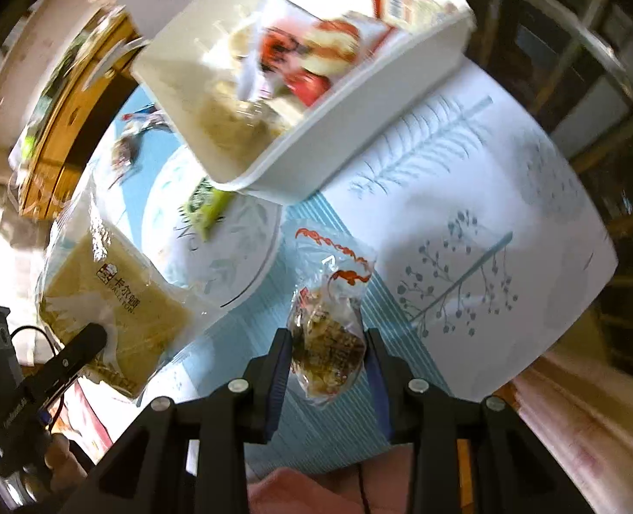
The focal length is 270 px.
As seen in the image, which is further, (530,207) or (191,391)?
(191,391)

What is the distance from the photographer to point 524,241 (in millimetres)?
160

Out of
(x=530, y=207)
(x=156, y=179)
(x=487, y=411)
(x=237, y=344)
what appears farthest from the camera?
(x=156, y=179)

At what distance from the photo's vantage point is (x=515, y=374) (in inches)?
6.05

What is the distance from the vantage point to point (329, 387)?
0.365ft

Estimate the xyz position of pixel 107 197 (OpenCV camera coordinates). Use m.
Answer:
(-0.360, -0.106, 0.344)

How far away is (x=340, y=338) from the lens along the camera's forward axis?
111 mm

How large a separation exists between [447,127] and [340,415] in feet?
0.85

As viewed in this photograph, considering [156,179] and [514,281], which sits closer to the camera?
[514,281]

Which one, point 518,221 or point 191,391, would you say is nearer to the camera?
point 518,221

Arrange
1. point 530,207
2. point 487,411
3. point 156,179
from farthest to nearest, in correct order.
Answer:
point 156,179
point 530,207
point 487,411

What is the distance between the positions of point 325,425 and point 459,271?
0.563ft

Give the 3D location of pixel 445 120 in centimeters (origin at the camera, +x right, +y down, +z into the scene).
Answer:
(10.7, -11.7, 18.3)

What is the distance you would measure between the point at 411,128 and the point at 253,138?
13.6 centimetres

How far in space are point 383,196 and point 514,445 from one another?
0.18 m

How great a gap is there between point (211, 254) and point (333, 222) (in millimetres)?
125

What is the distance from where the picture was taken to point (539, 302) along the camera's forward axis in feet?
0.50

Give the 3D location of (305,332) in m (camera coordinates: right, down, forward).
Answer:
(-0.005, 0.034, 0.115)

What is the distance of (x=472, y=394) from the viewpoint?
16.5 cm

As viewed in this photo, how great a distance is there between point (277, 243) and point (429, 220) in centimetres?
12.5

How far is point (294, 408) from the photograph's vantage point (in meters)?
0.21

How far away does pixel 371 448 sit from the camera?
0.18m

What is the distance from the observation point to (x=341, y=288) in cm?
12.0
